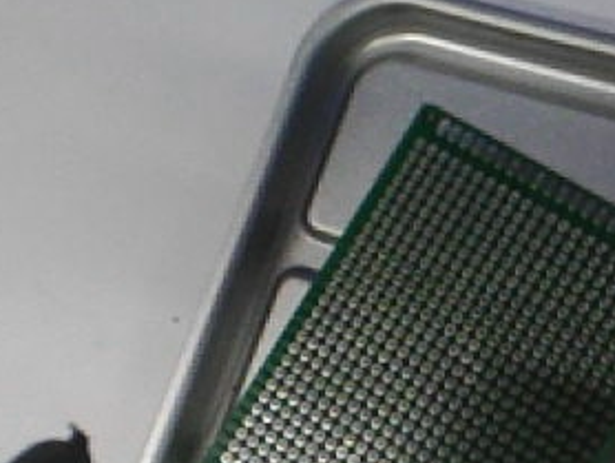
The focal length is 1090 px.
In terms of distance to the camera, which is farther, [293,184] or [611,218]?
[293,184]

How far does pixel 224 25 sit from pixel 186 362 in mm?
69

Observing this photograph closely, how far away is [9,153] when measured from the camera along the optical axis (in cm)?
23.4

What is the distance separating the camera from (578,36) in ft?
0.608

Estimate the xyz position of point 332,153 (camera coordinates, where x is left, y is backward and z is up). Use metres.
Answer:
(-0.005, -0.205, 0.015)

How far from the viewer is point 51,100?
0.233 meters

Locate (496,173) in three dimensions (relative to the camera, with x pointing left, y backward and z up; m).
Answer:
(-0.034, -0.192, 0.010)

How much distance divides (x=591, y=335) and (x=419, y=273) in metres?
0.032

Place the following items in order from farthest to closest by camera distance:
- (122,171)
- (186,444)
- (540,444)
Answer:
(122,171) → (186,444) → (540,444)

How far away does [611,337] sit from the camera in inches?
7.03

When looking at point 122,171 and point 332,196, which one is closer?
point 332,196

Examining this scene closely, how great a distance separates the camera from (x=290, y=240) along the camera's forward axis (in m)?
0.204

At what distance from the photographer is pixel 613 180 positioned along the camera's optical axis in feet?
0.605

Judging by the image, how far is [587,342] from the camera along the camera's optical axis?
0.590 ft

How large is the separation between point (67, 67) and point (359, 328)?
0.287 ft

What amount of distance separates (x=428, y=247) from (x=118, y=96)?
0.076 meters

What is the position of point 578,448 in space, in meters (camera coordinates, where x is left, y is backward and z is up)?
(-0.045, -0.177, -0.036)

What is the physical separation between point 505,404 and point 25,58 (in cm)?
12.7

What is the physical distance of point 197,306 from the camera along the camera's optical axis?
8.35 inches

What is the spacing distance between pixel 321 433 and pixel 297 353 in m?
0.015

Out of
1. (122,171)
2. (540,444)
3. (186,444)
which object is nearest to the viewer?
(540,444)

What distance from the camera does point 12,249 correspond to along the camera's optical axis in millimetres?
229
